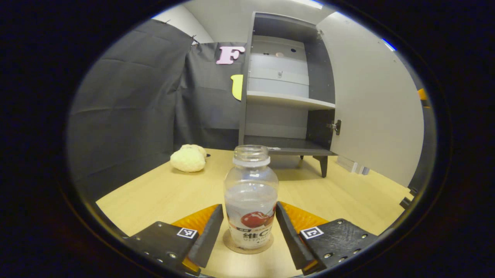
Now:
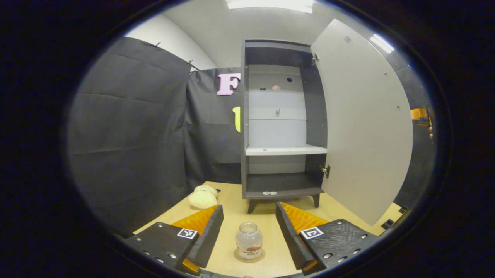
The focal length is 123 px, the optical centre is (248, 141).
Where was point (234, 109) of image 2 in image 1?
[233, 77]
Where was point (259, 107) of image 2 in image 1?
[261, 67]
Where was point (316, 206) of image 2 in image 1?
[323, 176]
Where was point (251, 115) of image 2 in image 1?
[252, 74]
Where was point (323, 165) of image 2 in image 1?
[332, 122]
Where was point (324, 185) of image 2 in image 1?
[334, 144]
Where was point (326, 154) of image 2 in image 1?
[335, 109]
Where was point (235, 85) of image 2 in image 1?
[236, 56]
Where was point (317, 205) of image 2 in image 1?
[324, 174]
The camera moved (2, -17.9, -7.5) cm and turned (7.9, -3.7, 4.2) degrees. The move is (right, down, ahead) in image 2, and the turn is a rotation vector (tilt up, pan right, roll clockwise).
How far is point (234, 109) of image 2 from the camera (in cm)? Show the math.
Same point in image 1: (233, 77)
Lens distortion: too large to triangulate
Depth by eye ≈ 121.4 cm
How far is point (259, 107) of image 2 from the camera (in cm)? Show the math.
Same point in image 1: (261, 67)
Lens distortion: too large to triangulate
Depth by eye ≈ 74.2 cm
